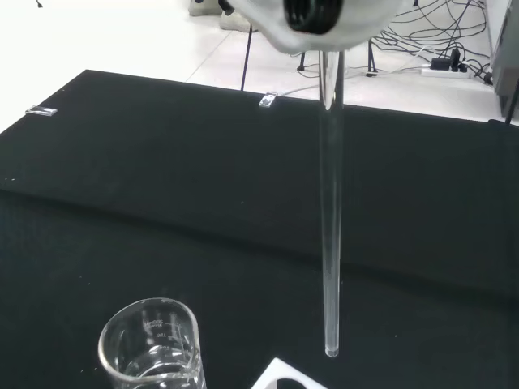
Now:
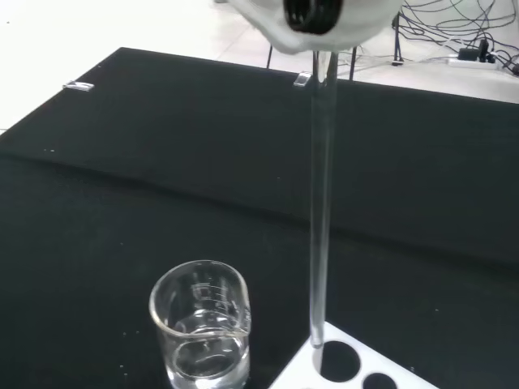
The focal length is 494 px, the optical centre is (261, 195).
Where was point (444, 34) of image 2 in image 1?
[417, 44]
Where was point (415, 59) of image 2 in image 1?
[389, 70]
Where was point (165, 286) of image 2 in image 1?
[112, 329]
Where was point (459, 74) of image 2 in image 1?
[432, 84]
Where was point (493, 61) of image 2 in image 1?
[465, 70]
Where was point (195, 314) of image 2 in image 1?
[150, 351]
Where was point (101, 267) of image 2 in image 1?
[58, 302]
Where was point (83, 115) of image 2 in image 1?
[45, 142]
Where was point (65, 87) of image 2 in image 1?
[27, 112]
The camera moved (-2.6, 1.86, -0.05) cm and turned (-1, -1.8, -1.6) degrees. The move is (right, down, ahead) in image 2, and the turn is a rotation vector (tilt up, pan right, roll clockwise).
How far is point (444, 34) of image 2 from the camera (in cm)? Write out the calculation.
Match in image 1: (417, 44)
Lens distortion: small
Corrected for the turn = (417, 44) rotated by (1, 1.8, 1.6) degrees = (440, 38)
Shift in x = 440 - 444 = -4 px, too small to triangulate
Depth by eye ~ 284.6 cm
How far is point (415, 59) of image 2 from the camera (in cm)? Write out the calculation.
Match in image 1: (389, 70)
Lens distortion: small
Corrected for the turn = (389, 70) rotated by (1, 1.8, 1.6) degrees = (410, 64)
Shift in x = 410 - 415 = -5 px, too small to triangulate
Depth by eye ~ 264.0 cm
